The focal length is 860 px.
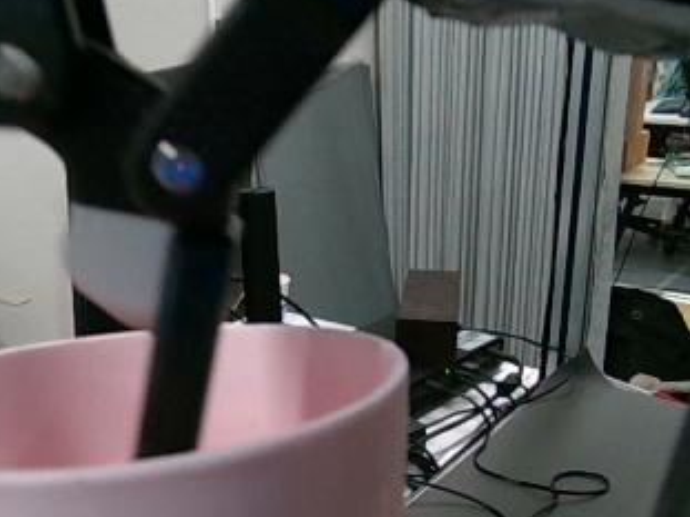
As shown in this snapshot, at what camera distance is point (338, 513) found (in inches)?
3.53

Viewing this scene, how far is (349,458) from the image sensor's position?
0.090 meters

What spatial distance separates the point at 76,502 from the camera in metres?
0.075

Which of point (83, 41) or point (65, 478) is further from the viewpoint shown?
point (83, 41)

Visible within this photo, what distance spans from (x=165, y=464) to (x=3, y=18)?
60 millimetres

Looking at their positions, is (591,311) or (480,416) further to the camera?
(591,311)

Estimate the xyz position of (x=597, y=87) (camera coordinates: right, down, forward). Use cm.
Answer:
(32.7, -22.1, 118.9)

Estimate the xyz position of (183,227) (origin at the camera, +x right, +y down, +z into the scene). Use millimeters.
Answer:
(-20, -4, 105)

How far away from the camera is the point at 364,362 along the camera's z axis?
0.399ft

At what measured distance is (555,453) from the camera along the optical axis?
104.8 cm

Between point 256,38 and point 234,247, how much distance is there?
1.02 inches

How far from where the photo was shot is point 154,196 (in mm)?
103

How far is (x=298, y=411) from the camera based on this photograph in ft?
0.441

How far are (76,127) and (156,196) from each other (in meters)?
0.015

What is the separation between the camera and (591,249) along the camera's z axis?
1.251 m

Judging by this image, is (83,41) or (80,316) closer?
(83,41)

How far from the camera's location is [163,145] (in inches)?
4.01

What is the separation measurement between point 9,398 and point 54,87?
2.03 inches

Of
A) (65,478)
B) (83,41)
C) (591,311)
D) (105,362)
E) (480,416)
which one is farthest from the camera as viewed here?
(591,311)

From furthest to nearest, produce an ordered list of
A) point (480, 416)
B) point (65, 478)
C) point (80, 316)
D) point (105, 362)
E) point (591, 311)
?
1. point (591, 311)
2. point (480, 416)
3. point (80, 316)
4. point (105, 362)
5. point (65, 478)

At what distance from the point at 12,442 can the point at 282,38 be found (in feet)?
0.246

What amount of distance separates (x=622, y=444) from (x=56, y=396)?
3.385 ft

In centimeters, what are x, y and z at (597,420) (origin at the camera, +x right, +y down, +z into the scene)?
(32.1, 20.9, 113.6)
